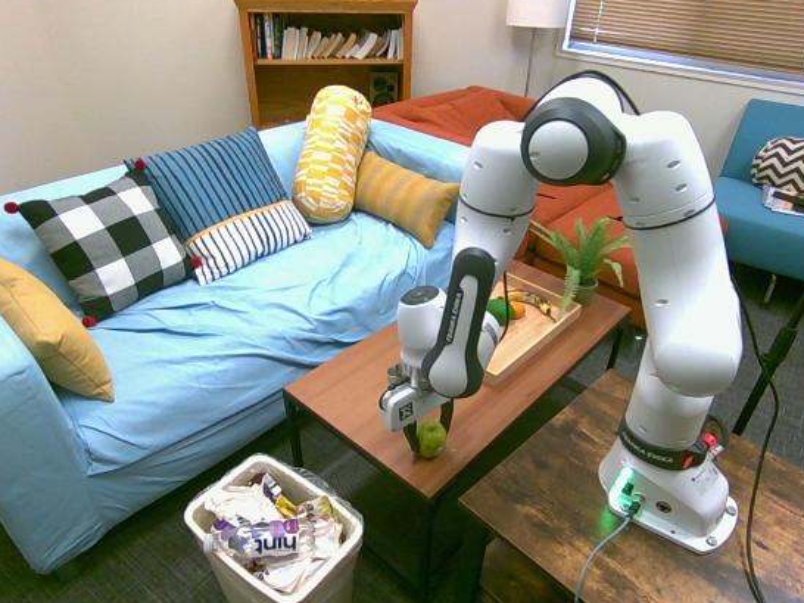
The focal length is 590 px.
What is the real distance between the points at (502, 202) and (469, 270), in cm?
10.6
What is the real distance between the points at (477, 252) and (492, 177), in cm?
10.6
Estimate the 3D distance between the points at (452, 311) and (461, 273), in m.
0.06
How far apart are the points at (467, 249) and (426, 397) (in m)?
0.35
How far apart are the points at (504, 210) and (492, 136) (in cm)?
10.3
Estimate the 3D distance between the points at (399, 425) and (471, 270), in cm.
36.7
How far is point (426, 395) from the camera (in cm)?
109.8
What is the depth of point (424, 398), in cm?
109.5
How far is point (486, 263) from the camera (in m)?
0.84
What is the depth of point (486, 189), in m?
0.82
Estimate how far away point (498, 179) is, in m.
0.81
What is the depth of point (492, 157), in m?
0.80
